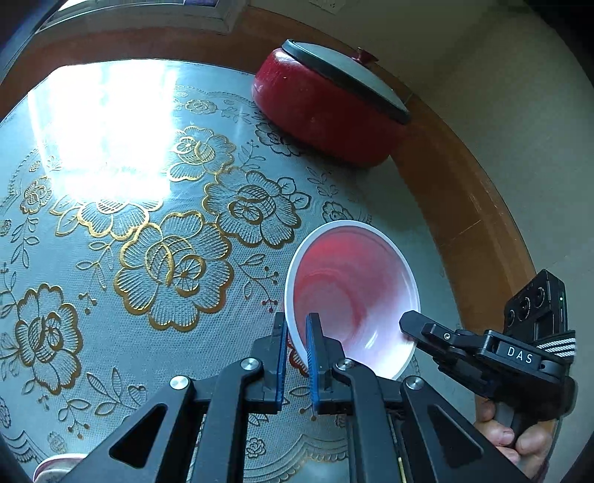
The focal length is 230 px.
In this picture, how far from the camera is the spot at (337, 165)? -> 385 mm.
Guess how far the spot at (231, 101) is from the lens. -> 343 mm.
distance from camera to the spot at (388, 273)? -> 173 mm.
